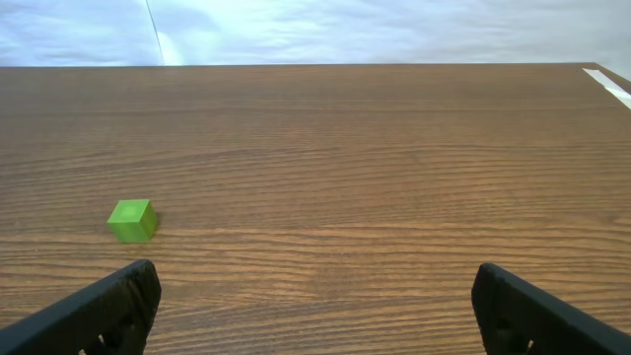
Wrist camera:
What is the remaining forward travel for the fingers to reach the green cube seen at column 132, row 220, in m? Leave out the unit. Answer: 0.145
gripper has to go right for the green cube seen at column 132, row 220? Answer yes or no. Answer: no
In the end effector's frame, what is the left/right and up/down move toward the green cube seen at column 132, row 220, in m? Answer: left by 0.155; down by 0.082
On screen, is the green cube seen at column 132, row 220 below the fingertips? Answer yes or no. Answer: no
